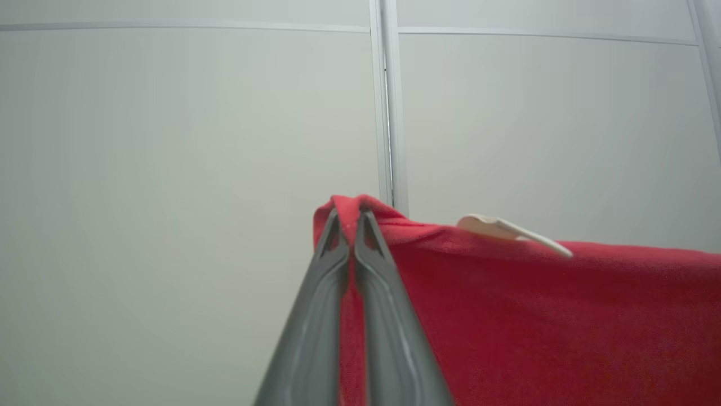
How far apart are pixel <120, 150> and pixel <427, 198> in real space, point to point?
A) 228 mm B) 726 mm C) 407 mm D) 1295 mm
B
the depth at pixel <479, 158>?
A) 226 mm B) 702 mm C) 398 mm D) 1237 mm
B
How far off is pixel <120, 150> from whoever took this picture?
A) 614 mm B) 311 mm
A
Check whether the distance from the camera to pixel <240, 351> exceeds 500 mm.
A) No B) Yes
B
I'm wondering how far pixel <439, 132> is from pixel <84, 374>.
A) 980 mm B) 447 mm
A
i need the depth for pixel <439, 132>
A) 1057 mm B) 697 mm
B
